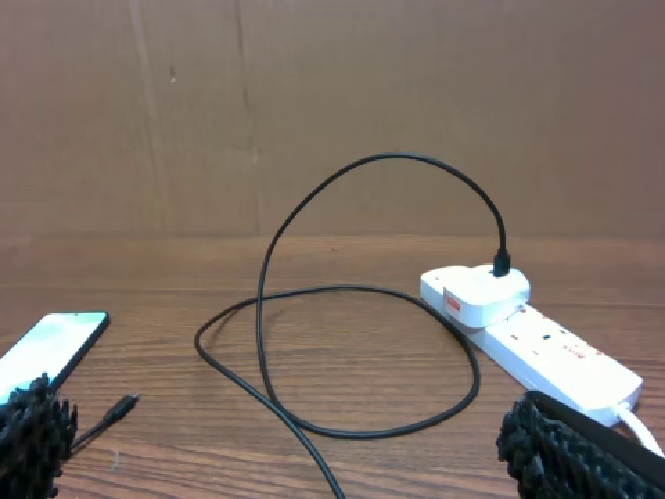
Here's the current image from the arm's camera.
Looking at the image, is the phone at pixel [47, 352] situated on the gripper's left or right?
Left.
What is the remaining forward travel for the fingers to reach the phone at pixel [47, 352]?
0.269 metres.
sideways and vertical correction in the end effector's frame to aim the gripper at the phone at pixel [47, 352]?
Left 0.238 metres, then down 0.194 metres.
